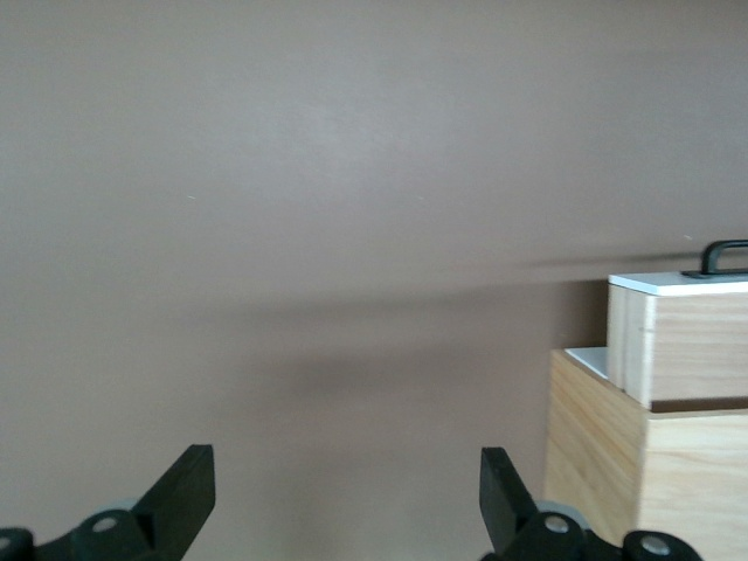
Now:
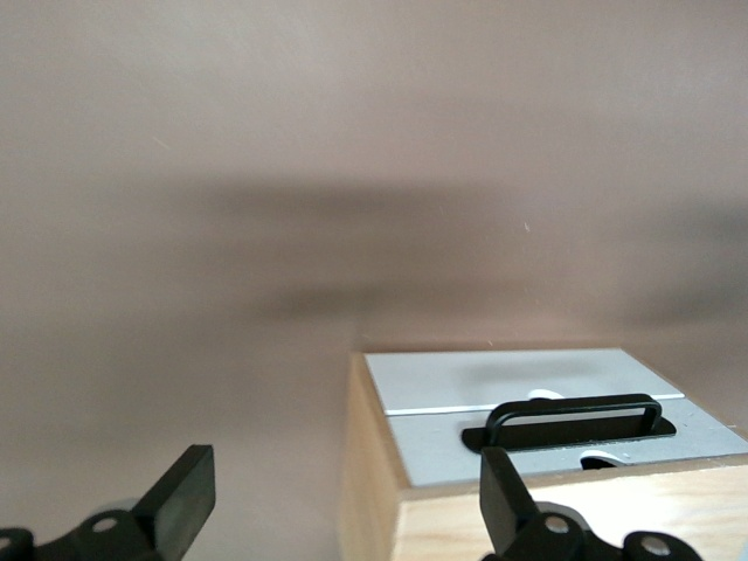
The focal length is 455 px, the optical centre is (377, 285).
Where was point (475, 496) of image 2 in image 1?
[709, 417]
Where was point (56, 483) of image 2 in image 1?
[330, 462]
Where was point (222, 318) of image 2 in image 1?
[455, 323]
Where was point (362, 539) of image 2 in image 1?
[595, 492]
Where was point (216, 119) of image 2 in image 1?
[456, 178]
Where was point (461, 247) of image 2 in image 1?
[635, 257]
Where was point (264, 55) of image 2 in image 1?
[487, 132]
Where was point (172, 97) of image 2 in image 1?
[428, 166]
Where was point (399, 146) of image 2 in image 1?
[581, 183]
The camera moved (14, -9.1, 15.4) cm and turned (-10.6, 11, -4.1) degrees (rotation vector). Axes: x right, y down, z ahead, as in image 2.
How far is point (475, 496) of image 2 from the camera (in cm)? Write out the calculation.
In image 1: (709, 417)
Lens distortion: small
With the camera's turn undone = (709, 417) rotated by (10.6, -11, 4.1) degrees = (576, 337)
Parallax in y = 337 − 496 = -159 px
Pixels from centre = 337 − 285 = 52 px
Depth = (focal length × move down − pixels from centre × move ahead) / parallax = (455 × (-9.1) − 52 × 15.4) / (-159) = (-4140.5 − 800.8) / (-159) = -4941.3 / (-159) = 31.1 cm
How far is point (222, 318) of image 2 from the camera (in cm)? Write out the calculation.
In image 1: (455, 323)
Lens distortion: small
With the camera's turn undone = (455, 323) rotated by (10.6, -11, 4.1) degrees = (367, 241)
Parallax in x = 367 − 222 = 145 px
Pixels from centre = 367 − 377 = -10 px
Depth = (focal length × move right − pixels from centre × move ahead) / parallax = (455 × 14 − (-10) × 15.4) / 145 = (6370 − (-154)) / 145 = 6524 / 145 = 45.0 cm
